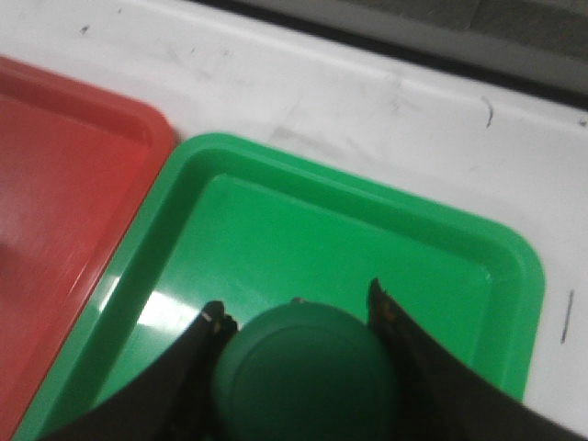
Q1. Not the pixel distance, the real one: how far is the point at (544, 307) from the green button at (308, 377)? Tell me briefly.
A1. Just about 277 mm.

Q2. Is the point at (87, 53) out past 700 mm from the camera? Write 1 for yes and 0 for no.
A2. 0

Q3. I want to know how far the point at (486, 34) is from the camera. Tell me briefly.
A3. Maybe 320 mm.

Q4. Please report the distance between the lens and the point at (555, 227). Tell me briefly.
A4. About 324 mm.

